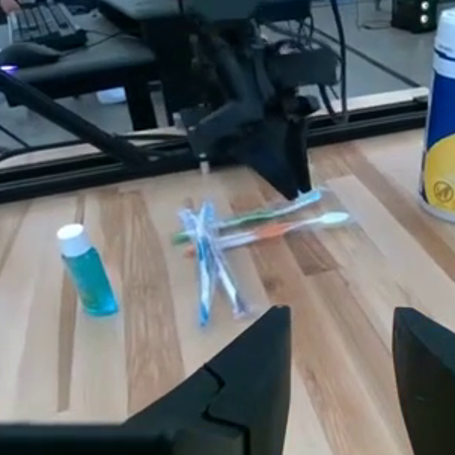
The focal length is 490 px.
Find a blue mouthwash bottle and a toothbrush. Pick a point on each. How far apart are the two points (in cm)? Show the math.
Blue mouthwash bottle: at (79, 255), depth ≈ 42.0 cm
Toothbrush: at (237, 220), depth ≈ 57.9 cm
Difference in the image plane ≈ 12.3 cm
Depth difference = 57.9 - 42.0 = 15.9 cm
Straight-line distance = sqrt(difference in the image plane^2 + depth difference^2) = sqrt(12.3^2 + 15.9^2) = 20.1 cm
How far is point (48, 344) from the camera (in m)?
0.432
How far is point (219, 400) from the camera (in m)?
0.065
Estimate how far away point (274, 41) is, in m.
0.459
